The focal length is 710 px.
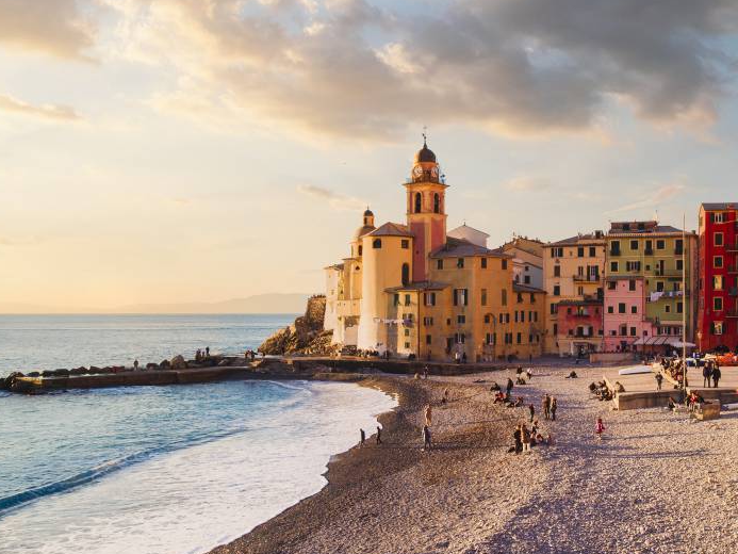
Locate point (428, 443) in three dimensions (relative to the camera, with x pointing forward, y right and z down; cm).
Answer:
(3720, 317, 885)

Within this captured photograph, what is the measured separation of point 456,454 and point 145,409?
37.4m

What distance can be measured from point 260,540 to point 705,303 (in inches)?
2388

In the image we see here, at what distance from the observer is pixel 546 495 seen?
79.5 ft

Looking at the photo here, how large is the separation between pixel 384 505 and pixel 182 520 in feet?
25.8

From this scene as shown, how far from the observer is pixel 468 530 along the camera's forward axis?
21916mm

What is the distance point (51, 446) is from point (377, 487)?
2691 cm

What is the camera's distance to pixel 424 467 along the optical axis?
3252 cm

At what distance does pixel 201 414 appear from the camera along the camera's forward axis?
59.1 m

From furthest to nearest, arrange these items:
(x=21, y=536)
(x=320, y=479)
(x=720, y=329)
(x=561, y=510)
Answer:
(x=720, y=329) → (x=320, y=479) → (x=21, y=536) → (x=561, y=510)

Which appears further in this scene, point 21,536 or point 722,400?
point 722,400

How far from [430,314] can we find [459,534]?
5814 cm

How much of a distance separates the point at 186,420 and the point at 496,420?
2568 cm

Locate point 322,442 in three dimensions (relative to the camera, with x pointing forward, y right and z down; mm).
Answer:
(42627, -2778, 9961)

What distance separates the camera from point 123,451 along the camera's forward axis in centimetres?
4432

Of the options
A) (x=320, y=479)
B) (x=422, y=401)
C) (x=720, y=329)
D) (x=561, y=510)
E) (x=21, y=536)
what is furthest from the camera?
(x=720, y=329)

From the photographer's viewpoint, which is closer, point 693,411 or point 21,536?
point 21,536

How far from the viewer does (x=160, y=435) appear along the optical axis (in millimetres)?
49752

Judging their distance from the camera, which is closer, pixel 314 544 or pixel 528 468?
pixel 314 544

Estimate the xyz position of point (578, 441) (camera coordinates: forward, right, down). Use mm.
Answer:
(33325, 10121, 7948)

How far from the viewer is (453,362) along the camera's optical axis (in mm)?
76544

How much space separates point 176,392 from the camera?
251ft

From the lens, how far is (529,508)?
2285 cm
